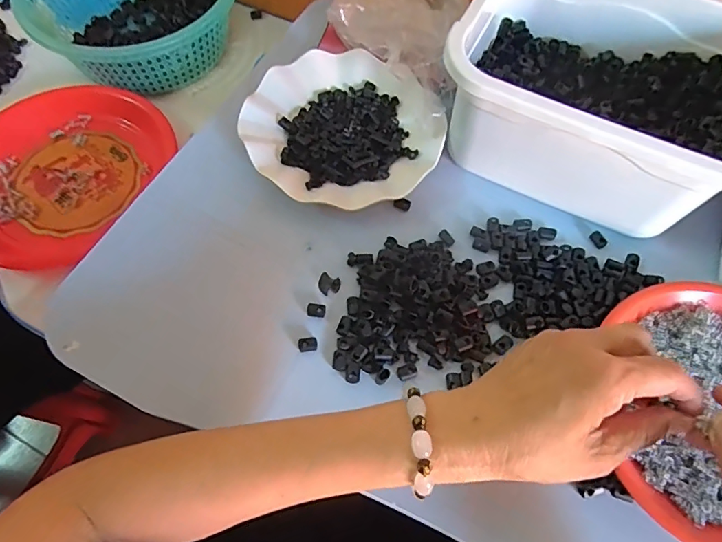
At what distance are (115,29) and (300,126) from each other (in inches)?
12.50

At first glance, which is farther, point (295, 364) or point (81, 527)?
point (295, 364)

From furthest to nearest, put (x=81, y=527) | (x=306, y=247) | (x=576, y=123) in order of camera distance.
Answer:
(x=306, y=247) → (x=576, y=123) → (x=81, y=527)

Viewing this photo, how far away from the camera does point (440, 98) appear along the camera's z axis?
1.488ft

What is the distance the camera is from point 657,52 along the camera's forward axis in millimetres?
434

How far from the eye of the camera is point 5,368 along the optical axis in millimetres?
583

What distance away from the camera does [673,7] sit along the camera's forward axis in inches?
16.09

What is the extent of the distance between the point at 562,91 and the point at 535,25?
0.235 ft

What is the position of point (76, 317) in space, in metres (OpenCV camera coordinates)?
(-0.222, 0.036, 0.375)

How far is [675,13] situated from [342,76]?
297 mm

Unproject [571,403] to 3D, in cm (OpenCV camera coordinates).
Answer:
(10.4, 6.5, 23.6)

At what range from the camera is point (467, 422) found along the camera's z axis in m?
0.255

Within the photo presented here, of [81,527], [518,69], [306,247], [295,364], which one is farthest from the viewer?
[518,69]

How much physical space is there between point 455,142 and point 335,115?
0.390 ft

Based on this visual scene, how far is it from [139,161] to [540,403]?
479 millimetres

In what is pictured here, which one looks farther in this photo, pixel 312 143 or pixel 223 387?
pixel 312 143

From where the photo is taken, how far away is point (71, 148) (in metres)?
0.528

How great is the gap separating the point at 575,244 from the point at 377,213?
0.176 metres

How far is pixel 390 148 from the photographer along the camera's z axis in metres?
0.447

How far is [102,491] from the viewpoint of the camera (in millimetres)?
261

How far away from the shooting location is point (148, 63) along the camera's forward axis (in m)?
0.507

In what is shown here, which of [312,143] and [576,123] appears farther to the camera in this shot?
[312,143]

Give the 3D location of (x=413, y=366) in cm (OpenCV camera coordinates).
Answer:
(4.1, 7.4, 37.5)
